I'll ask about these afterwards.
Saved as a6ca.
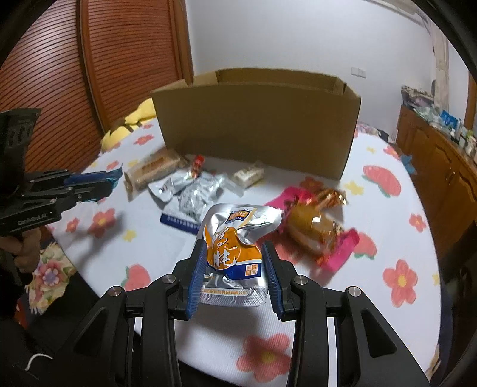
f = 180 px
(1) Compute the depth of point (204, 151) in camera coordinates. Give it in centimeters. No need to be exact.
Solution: 29 cm.
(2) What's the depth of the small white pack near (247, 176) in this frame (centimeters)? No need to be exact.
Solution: 23 cm.
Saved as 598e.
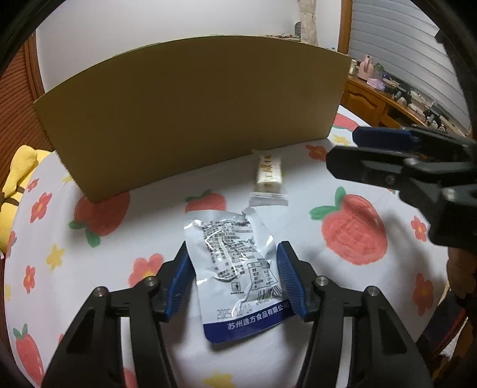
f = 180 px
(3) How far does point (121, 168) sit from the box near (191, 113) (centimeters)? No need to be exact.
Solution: 8 cm.
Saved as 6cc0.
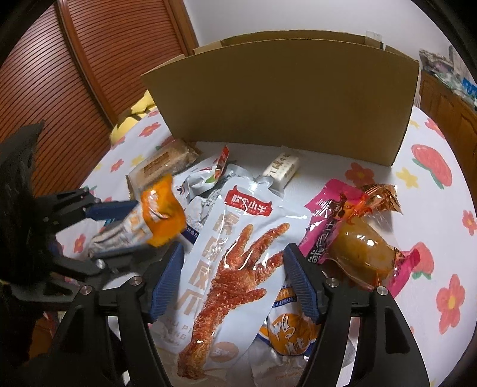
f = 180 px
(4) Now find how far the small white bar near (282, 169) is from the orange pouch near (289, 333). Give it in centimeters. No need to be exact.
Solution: 13 cm.
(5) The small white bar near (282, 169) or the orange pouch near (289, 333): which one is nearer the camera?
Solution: The orange pouch.
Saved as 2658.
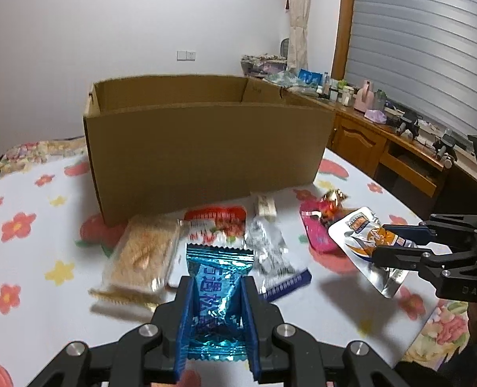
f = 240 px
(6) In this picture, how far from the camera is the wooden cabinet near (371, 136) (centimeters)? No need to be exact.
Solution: 125 cm.
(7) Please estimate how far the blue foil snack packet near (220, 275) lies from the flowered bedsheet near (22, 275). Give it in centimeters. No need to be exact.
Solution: 20 cm.
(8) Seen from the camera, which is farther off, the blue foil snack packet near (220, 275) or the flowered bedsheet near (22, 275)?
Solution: The flowered bedsheet.
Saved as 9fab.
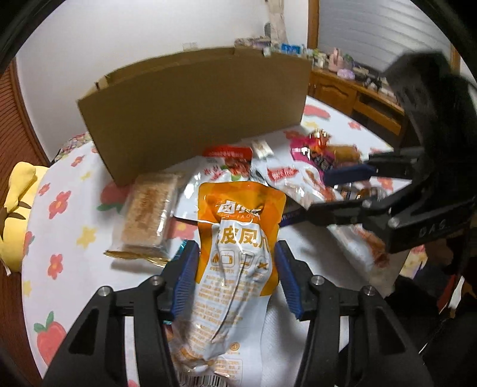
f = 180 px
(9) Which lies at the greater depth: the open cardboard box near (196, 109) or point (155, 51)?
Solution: Point (155, 51).
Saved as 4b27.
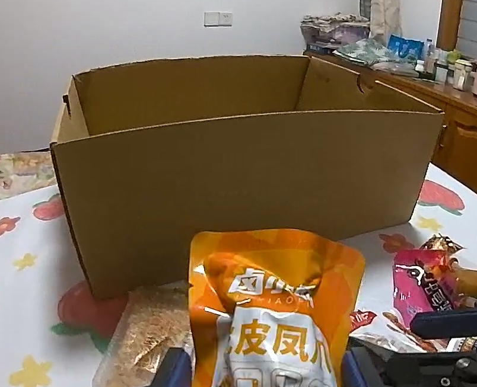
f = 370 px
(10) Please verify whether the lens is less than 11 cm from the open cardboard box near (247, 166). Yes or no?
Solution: No.
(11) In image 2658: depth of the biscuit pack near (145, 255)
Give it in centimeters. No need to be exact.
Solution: 18 cm.
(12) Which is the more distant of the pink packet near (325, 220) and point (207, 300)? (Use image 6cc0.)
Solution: The pink packet near (325, 220).
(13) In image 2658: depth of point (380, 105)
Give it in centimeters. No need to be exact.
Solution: 144 cm.
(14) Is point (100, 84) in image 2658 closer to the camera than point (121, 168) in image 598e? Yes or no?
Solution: No.
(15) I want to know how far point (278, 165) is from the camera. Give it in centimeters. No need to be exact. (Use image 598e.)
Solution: 16 cm.
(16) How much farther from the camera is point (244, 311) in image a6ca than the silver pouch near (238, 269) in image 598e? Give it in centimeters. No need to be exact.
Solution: 3 cm.
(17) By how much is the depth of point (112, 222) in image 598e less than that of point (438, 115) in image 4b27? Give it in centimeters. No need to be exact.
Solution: 14 cm.
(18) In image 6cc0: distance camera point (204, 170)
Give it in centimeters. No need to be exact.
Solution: 18 cm.
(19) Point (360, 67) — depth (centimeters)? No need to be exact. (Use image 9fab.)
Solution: 102 cm.
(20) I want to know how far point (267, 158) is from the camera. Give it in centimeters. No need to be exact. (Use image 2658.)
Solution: 29 cm.
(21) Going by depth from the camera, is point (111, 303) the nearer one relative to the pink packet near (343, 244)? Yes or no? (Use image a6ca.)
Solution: Yes.
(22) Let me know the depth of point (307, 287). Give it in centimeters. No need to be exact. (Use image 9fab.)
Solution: 7 cm.
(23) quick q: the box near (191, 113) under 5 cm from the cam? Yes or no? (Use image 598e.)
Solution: No.
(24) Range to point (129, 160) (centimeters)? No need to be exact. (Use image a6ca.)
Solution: 33 cm.
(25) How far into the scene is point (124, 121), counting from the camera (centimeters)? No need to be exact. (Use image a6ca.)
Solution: 62 cm.
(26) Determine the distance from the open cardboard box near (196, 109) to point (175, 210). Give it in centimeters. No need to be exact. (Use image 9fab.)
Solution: 11 cm.
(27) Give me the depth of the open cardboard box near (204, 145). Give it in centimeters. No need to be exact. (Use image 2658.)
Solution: 24 cm.
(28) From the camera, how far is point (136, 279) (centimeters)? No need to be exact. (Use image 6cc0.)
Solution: 7 cm.
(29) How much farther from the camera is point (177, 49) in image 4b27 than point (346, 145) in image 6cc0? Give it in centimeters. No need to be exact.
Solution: 184 cm.
